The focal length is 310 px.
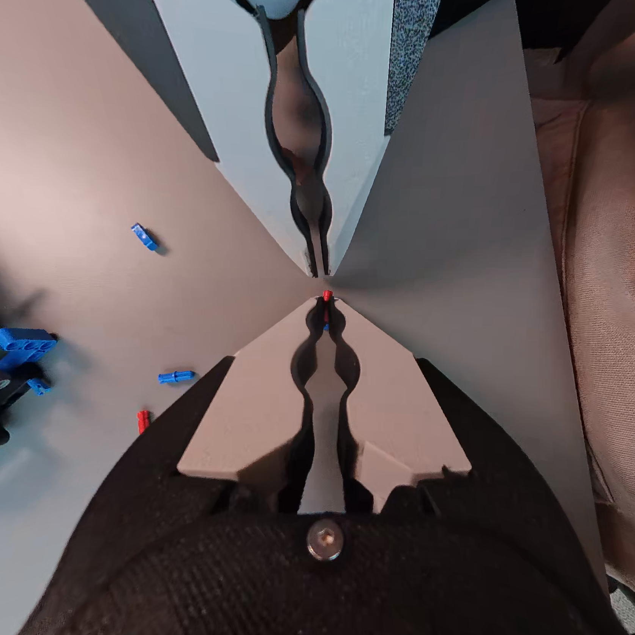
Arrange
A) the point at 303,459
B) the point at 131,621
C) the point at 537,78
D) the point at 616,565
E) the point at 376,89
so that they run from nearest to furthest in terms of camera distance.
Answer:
the point at 131,621
the point at 303,459
the point at 376,89
the point at 616,565
the point at 537,78

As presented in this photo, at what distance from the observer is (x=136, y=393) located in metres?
0.157

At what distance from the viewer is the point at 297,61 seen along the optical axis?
0.175 metres

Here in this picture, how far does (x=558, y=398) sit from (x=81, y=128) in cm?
29.0

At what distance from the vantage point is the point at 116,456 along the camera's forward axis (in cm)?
15.3

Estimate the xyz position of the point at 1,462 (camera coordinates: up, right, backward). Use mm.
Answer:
(-72, -155, -153)

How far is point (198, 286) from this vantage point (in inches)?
6.42

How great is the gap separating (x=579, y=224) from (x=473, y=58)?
11.0cm

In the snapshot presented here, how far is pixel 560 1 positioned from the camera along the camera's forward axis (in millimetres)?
237

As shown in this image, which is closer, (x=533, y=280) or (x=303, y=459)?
(x=303, y=459)

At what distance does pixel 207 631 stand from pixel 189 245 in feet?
0.516

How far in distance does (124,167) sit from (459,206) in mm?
181

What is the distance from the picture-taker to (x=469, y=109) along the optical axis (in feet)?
0.566

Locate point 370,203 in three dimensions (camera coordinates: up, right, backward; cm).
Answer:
(6.1, 2.9, -16.8)

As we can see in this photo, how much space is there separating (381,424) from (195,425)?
0.045 m

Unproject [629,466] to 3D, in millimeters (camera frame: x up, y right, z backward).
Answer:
(-67, 141, -130)

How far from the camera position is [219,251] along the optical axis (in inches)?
6.49

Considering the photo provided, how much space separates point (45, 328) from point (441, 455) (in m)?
0.192

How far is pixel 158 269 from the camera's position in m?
0.164

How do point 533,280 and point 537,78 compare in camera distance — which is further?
point 537,78

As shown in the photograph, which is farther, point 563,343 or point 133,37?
point 563,343

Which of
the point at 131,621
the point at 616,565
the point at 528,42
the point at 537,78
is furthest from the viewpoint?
the point at 528,42

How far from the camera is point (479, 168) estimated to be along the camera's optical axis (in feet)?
0.555
